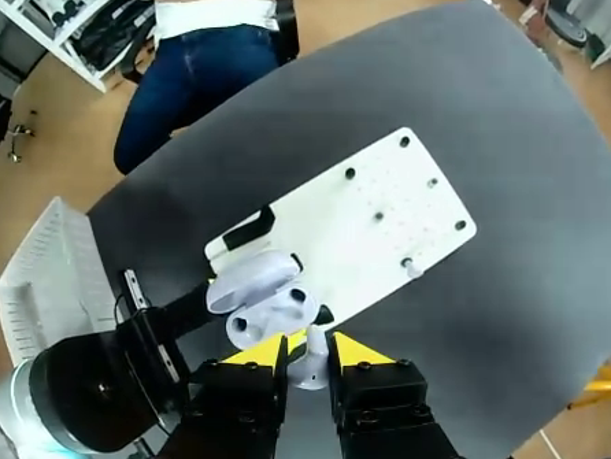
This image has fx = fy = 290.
The open case located at (259,300) is at a depth of 13.9 cm.
In this image, the depth of point (408,239) is roughly 31.5 cm.
Looking at point (154,330) and point (200,195), the one further back is point (200,195).
Between point (181,344) and point (93,119), the nearer to the camera turns out to be point (181,344).
From the viewpoint of this photo, point (74,234) is 33.7 cm away.
In this image, the depth of point (470,48) is roughly 34.8 cm.
